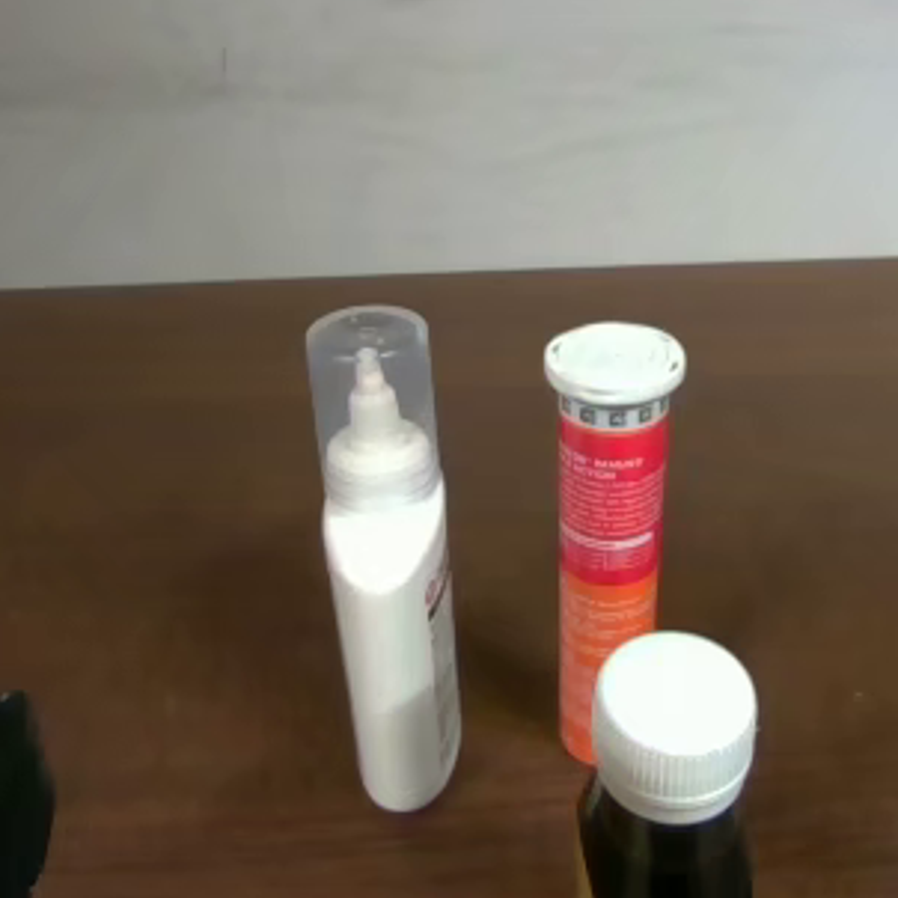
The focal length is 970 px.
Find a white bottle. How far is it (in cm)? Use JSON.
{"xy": [385, 512], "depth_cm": 24.3}
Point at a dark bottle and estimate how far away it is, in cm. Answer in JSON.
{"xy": [676, 703], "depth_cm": 17.5}
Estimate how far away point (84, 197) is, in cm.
59.7
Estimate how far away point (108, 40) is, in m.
0.551
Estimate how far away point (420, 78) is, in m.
0.567
